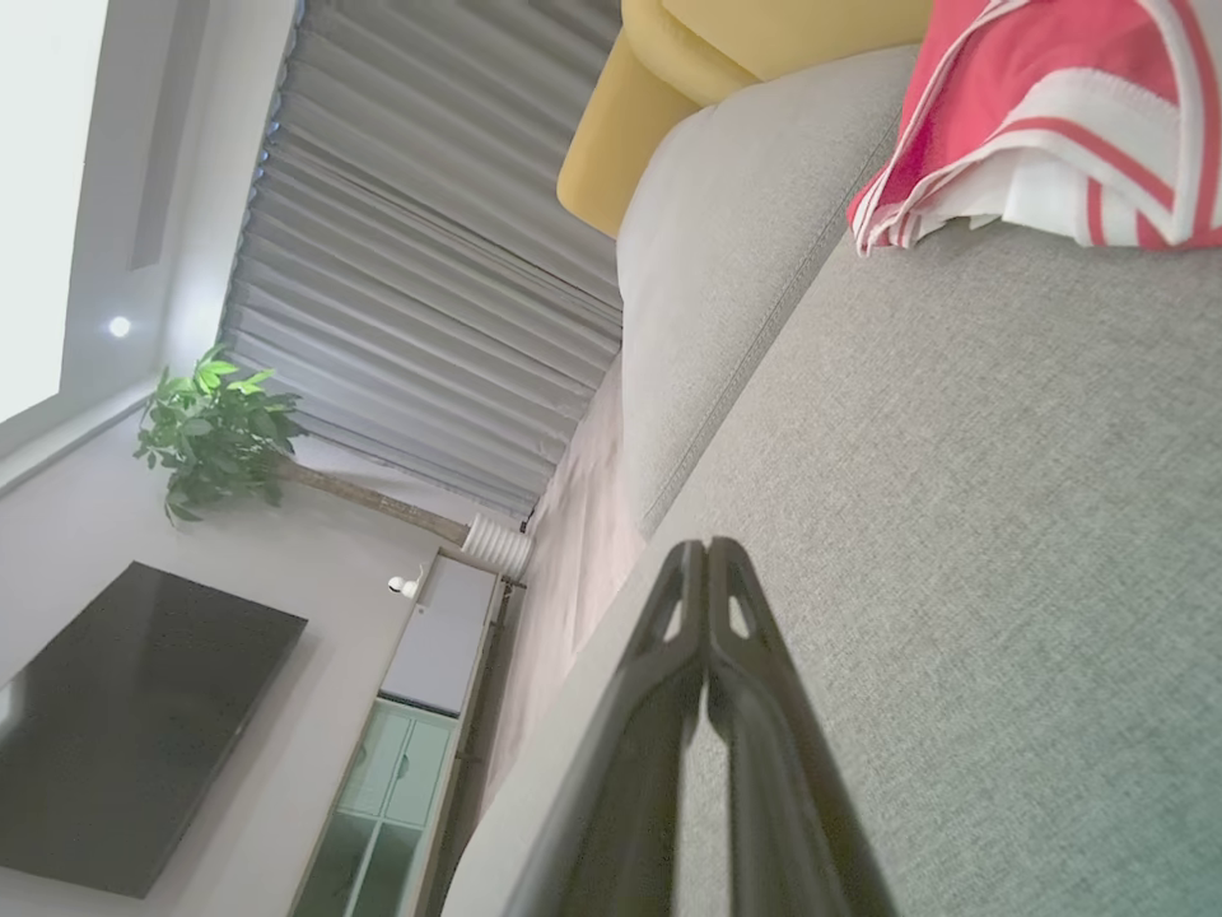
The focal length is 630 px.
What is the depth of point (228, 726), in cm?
224.3
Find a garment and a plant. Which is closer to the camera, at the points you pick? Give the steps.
Garment: at (1105, 116), depth ≈ 14.6 cm
Plant: at (218, 432), depth ≈ 295.4 cm
Depths: 14.6 < 295.4
Closer: garment
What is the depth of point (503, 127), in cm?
315.2
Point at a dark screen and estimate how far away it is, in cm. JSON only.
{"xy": [101, 727], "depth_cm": 202.5}
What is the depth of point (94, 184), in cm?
259.5
